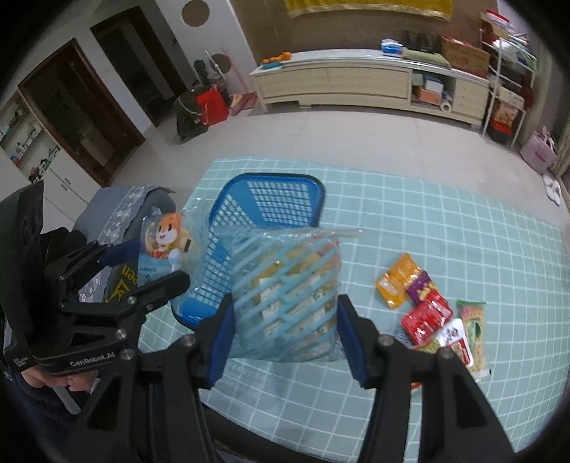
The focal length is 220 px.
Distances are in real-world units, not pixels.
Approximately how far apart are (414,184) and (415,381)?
17.61 inches

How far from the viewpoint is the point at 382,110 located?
119.1cm

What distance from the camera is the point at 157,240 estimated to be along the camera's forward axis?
0.486ft

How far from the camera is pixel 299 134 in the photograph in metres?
1.263

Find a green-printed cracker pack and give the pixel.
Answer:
(476,331)

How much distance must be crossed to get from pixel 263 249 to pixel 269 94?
5.491ft

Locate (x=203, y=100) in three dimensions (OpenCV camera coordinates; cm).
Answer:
(-67.9, -117.5, 145.1)

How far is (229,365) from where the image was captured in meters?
0.330

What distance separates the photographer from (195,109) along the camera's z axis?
1.469 metres

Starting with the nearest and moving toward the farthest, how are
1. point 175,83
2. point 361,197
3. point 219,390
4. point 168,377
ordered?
point 168,377 → point 219,390 → point 361,197 → point 175,83

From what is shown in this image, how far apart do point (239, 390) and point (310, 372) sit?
0.127 metres

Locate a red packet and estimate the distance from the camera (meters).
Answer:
(426,319), 0.270 meters

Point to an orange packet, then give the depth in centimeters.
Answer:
(397, 280), 32.0 centimeters

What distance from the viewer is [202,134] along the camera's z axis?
1.659 m

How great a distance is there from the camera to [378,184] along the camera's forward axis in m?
0.425

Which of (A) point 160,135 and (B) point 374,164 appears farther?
(A) point 160,135

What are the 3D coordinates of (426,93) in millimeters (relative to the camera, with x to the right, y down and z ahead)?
(902, -950, 936)

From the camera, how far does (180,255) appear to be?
0.144 meters

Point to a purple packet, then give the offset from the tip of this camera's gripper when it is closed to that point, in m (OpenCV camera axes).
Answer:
(422, 287), offset (0.221, 0.036, 0.169)

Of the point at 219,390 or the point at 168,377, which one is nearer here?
the point at 168,377

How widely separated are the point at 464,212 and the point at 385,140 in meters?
0.913
